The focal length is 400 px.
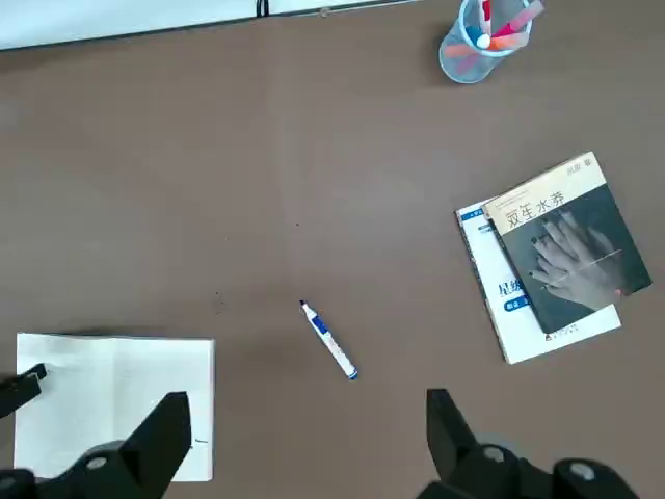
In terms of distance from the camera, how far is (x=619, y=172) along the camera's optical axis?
1.935 feet

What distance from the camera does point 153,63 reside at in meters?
0.584

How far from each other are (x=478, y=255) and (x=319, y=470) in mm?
396

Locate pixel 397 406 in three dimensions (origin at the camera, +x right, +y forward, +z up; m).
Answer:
(0.094, 0.596, -0.231)

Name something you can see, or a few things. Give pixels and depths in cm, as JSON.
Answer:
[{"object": "marker", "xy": [329, 340], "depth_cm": 58.3}]

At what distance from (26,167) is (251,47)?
1.233 feet

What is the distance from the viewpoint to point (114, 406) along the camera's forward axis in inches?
22.90

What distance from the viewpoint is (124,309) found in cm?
59.1

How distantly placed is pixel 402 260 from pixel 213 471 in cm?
42.2

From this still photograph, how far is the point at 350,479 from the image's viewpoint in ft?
1.960

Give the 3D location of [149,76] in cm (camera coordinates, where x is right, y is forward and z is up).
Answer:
(-27.0, 58.5, 25.6)

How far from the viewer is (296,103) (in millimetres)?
586

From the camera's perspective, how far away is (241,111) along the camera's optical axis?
1.923 ft

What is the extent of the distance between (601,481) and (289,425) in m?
0.566

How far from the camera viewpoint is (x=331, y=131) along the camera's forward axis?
58.7 centimetres
